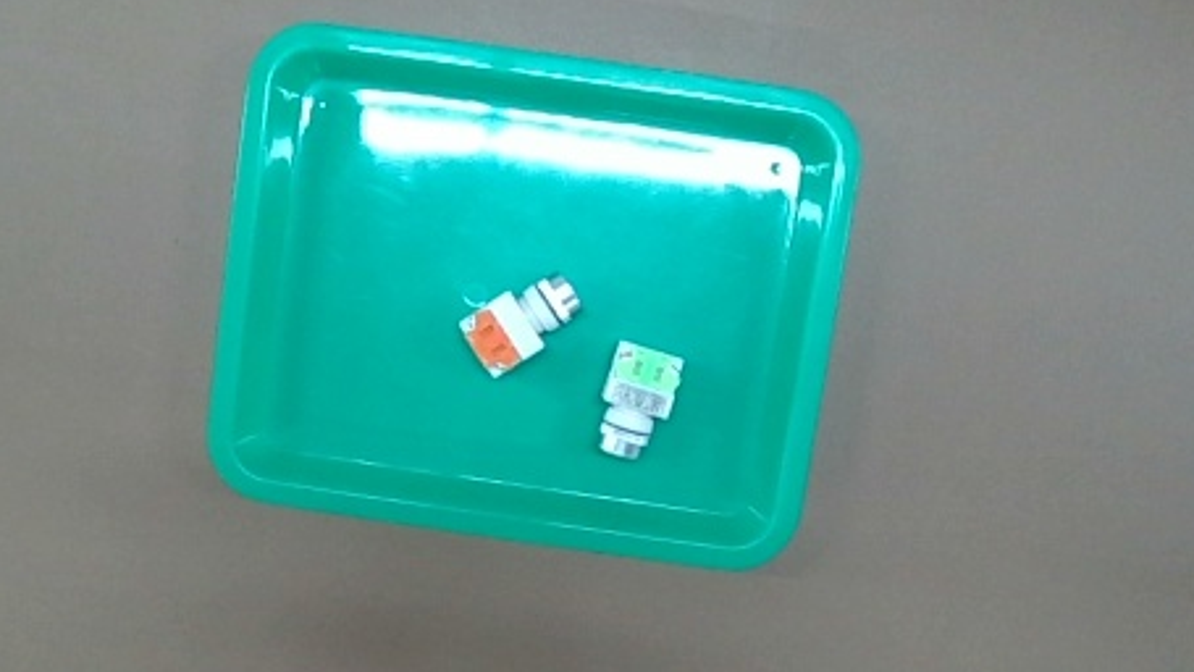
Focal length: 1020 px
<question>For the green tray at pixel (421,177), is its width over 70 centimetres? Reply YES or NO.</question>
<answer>NO.</answer>
